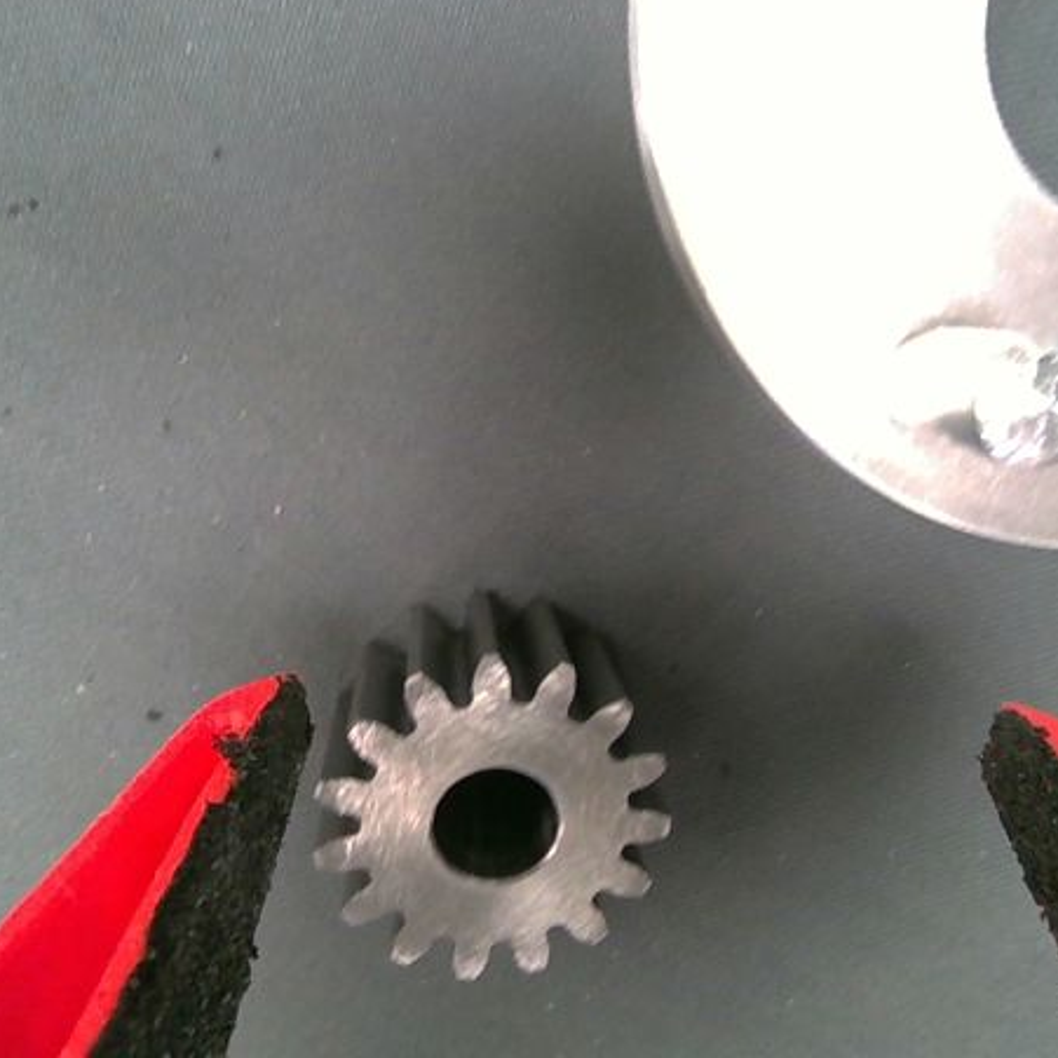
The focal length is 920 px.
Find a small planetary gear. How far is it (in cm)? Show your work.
Location: (484, 789)
Edge pixels: (327, 869), (631, 711)
Size in the image = sqrt((631 - 327)^2 + (869 - 711)^2) = 343 px
Physical size: about 3.9 cm
Depth = focal length * physical size / size in the image = 920 * 3.9 / 343 = 10.5 cm
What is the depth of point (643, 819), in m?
0.11
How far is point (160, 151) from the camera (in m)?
0.10
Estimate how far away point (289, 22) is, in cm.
10.4
